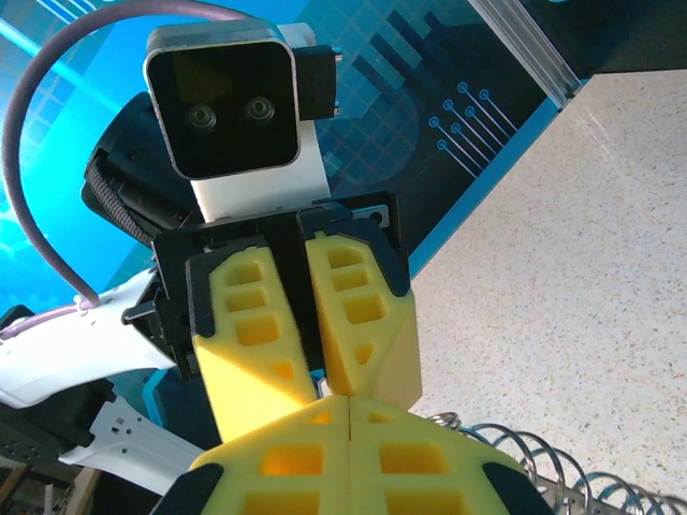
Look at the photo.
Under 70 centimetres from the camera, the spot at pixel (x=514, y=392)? Yes.
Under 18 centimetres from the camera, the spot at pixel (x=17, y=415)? No.
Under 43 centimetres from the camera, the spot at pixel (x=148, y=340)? Yes.
